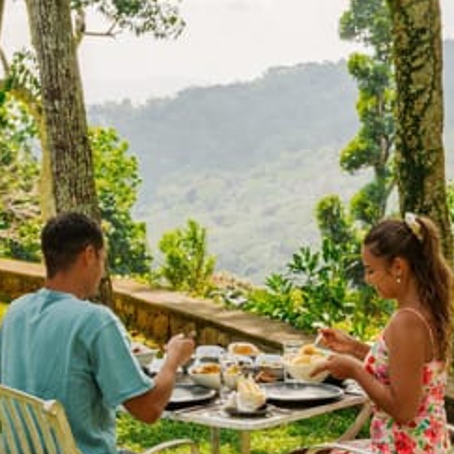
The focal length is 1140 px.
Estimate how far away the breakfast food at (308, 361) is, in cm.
377.0
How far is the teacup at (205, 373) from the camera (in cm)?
382.0
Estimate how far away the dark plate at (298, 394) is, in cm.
366.6
